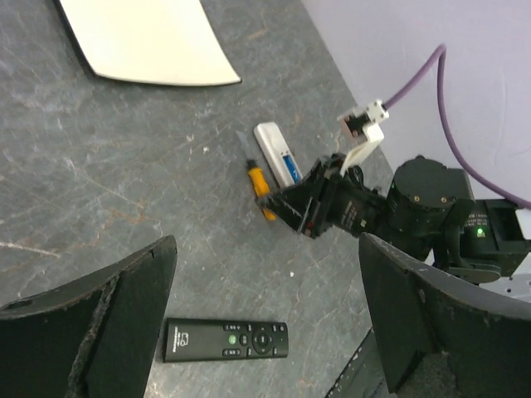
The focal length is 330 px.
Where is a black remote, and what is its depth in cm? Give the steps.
Pixel: (192, 339)
Edges: (226, 321), (226, 360)
Span in pixels = 360 - 321 = 39 px
Real span ≈ 3.7 cm
Depth = focal length * real span / span in pixels = 330 * 3.7 / 39 = 31.3 cm
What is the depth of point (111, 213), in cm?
31.6
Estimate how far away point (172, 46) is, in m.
0.43
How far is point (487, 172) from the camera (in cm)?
69.4
